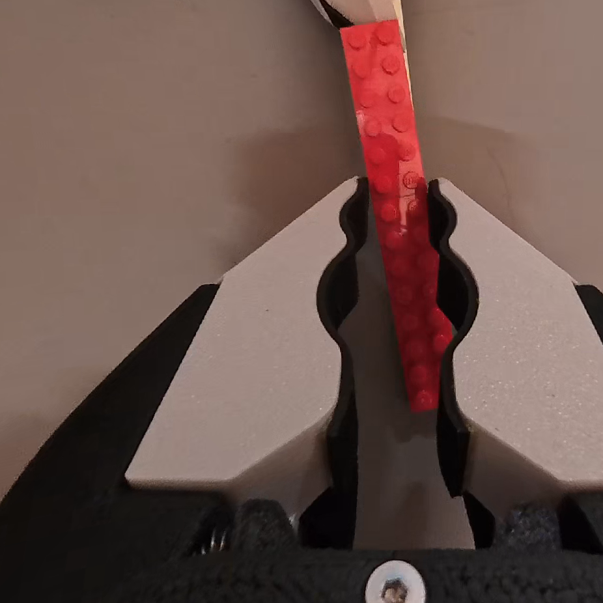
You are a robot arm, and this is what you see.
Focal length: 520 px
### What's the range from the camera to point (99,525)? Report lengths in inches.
approximately 2.7 inches

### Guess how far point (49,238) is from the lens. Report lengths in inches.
approximately 7.4 inches

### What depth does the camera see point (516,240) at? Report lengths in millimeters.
approximately 100 millimeters

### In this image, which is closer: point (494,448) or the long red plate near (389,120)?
point (494,448)

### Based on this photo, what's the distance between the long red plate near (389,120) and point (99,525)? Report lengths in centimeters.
approximately 11.3 centimeters

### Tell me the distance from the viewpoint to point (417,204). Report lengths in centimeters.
approximately 14.2 centimeters

